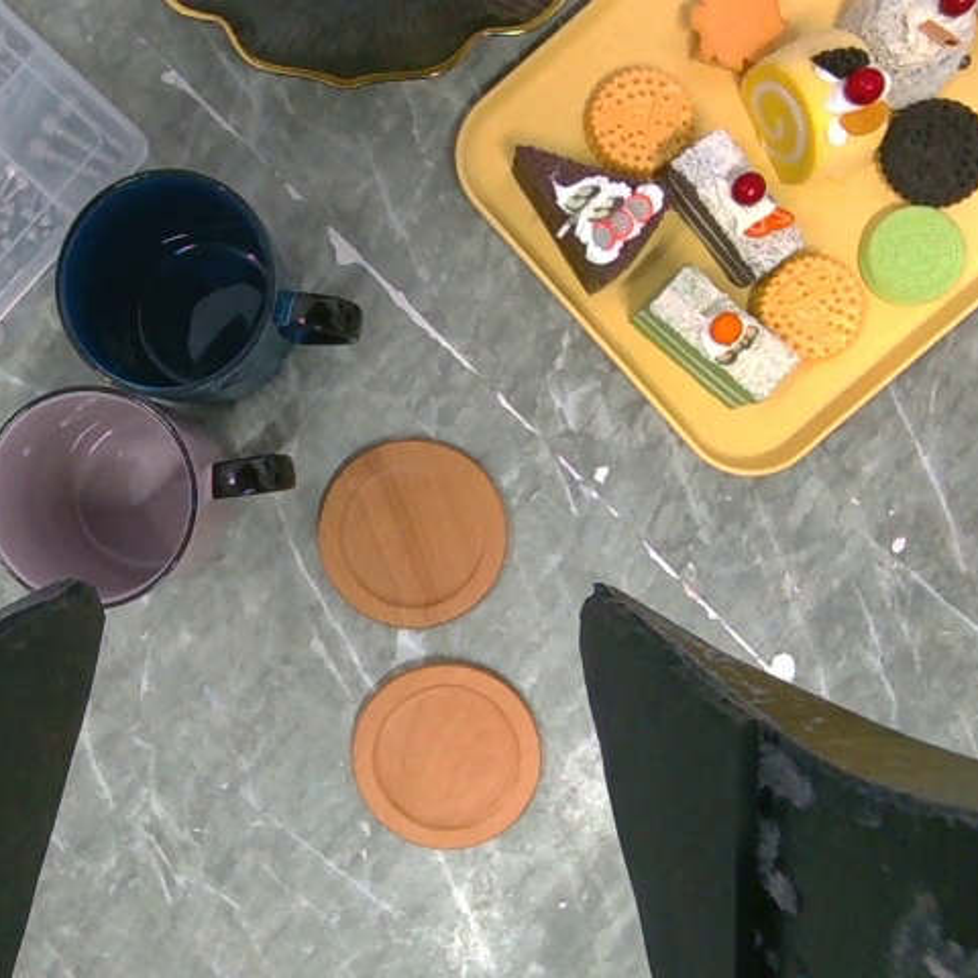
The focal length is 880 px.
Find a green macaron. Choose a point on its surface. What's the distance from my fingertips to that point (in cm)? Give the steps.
Where the fingertips would meet: at (334, 598), depth ≈ 14.9 cm
Green macaron: at (915, 245), depth ≈ 39.9 cm
Forward = object depth − fingertip depth = 39.9 − 14.9 = 25.0 cm
Right of the fingertips ≈ 25.6 cm
Down from the fingertips ≈ -13.1 cm
Distance = √(forward² + right² + down²) = √(25.0² + 25.6² + (-13.1)²) = 38.1 cm
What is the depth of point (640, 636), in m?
0.12
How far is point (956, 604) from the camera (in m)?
0.41
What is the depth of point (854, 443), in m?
0.41
